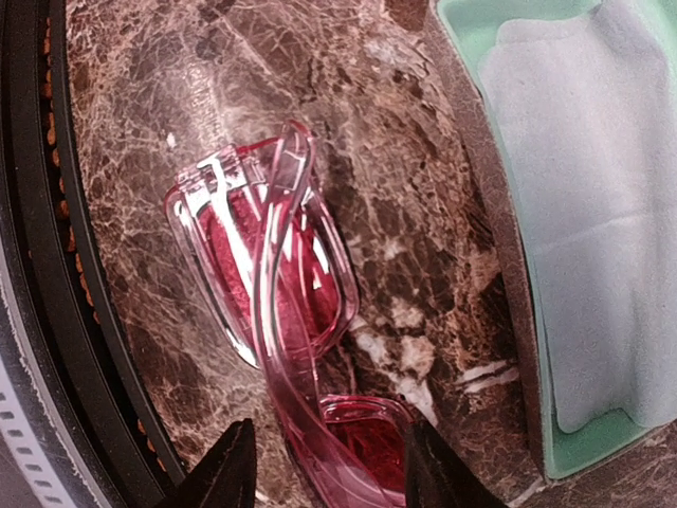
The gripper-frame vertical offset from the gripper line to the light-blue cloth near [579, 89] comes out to 0.097 m up.
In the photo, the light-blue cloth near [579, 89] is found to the right of the gripper.
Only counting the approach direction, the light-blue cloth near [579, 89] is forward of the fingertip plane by 0.041 m.
